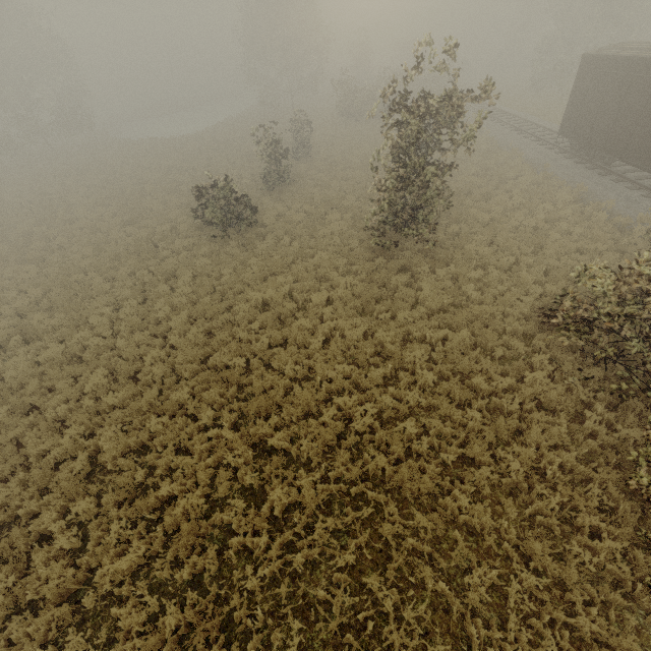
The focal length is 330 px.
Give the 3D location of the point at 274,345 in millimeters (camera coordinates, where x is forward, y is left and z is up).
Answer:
(10906, 1721, -665)

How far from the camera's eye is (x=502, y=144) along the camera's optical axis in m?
23.1

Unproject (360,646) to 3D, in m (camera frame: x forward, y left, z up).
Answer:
(5.42, -0.58, -5.34)

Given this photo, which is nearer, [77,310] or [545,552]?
[545,552]

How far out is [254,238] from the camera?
16250 millimetres

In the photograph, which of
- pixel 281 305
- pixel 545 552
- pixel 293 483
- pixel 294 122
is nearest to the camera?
pixel 545 552

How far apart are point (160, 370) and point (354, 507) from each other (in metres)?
6.99

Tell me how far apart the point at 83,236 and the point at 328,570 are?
21389mm

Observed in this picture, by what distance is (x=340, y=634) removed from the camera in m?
5.56

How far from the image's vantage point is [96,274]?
15508mm

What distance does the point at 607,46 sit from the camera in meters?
16.2

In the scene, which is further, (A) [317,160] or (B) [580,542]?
(A) [317,160]

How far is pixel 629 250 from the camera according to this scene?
12.1 m

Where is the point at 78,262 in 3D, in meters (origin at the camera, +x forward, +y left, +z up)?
(16.67, 12.63, 3.20)

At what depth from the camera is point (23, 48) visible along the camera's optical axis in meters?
34.3

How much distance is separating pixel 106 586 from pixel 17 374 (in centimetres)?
826

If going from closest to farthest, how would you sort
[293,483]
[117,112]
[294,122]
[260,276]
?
[293,483]
[260,276]
[294,122]
[117,112]

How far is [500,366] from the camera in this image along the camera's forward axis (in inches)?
360

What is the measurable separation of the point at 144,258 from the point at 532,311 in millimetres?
16881

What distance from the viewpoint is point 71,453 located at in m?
8.52

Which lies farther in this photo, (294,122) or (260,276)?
(294,122)
